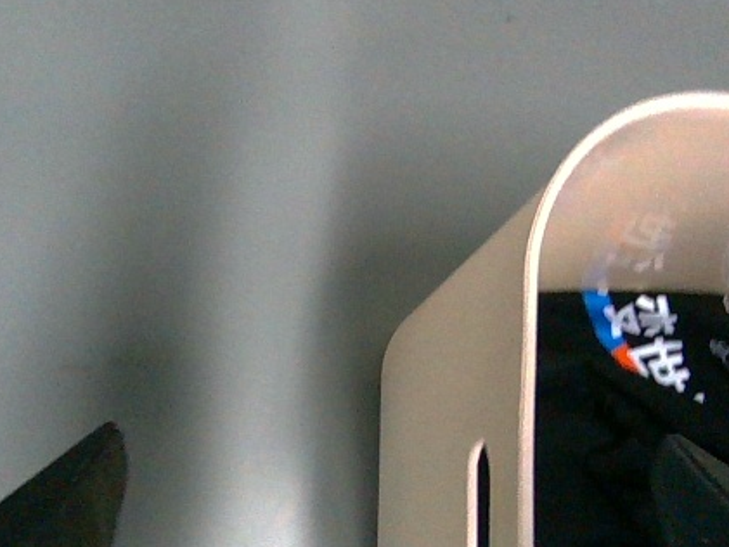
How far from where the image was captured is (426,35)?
44.9 centimetres

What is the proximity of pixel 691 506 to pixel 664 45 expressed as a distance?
0.455 meters

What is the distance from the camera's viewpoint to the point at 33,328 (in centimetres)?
36.2

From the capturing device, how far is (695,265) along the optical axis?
33.3 centimetres

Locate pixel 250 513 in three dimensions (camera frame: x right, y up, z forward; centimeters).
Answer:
(-6.0, -12.7, 35.5)

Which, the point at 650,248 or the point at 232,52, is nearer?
the point at 650,248

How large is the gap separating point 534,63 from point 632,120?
0.981 feet

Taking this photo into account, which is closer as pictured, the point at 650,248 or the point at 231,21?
the point at 650,248

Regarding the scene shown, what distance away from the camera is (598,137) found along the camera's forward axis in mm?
173

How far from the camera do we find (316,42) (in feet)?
1.426

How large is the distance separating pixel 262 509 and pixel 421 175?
213mm

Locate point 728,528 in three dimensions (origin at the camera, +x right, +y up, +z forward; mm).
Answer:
(44, -31, 85)

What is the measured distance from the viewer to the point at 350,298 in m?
0.394

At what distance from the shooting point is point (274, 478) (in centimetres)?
36.1

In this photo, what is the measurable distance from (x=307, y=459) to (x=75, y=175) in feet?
0.678

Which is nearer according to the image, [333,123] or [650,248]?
[650,248]

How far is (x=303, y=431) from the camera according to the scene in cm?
37.0

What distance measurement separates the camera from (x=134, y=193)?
391mm

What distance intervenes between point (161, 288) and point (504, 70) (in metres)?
0.253

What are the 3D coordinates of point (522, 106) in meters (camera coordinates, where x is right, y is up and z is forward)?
(0.098, 0.104, 0.447)

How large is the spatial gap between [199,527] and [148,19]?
298 mm
